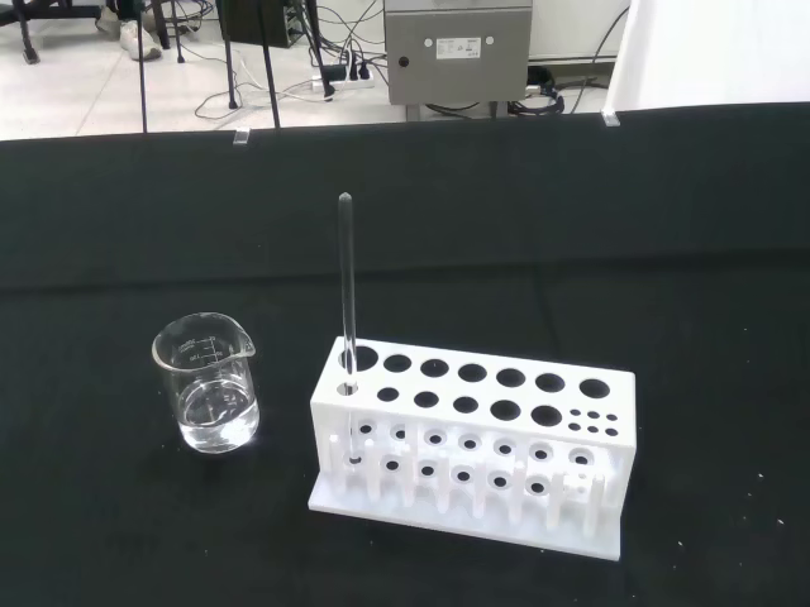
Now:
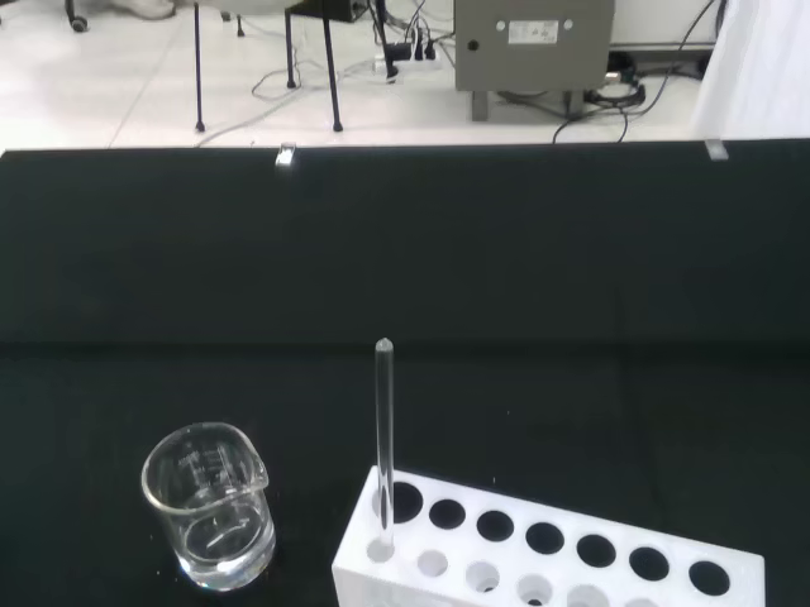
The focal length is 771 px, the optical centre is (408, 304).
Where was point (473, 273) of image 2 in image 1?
[411, 219]
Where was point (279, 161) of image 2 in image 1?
[236, 141]
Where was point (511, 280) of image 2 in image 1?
[443, 222]
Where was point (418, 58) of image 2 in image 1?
[353, 78]
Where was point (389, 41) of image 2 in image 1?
[325, 63]
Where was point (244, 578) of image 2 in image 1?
[236, 442]
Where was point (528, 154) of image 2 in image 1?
[453, 128]
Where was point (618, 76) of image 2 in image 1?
[538, 89]
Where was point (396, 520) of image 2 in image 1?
[359, 369]
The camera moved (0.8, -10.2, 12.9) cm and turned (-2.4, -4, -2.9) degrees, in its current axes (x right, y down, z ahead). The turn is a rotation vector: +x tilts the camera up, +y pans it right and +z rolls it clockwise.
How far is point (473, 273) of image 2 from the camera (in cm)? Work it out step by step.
In image 1: (411, 219)
Lens distortion: small
Without the rotation = (411, 219) rotated by (2.4, 4, 2.9) degrees = (470, 187)
Parallax in y = 187 − 273 = -86 px
Pixels from centre = 187 − 304 = -117 px
Depth = (focal length × move down − pixels from centre × move ahead) ÷ parallax = (771 × (-10.2) − (-117) × 12.9) ÷ (-86) = (-7864.2 − (-1509.3)) ÷ (-86) = -6354.9 ÷ (-86) = 73.9 cm
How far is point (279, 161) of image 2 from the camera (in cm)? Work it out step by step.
In image 1: (236, 141)
Lens distortion: small
Without the rotation = (236, 141) rotated by (2.4, 4, 2.9) degrees = (300, 102)
Parallax in y = 102 − 161 = -59 px
Pixels from centre = 102 − 304 = -202 px
Depth = (focal length × move down − pixels from centre × move ahead) ÷ parallax = (771 × (-10.2) − (-202) × 12.9) ÷ (-59) = (-7864.2 − (-2605.8)) ÷ (-59) = -5258.4 ÷ (-59) = 89.1 cm
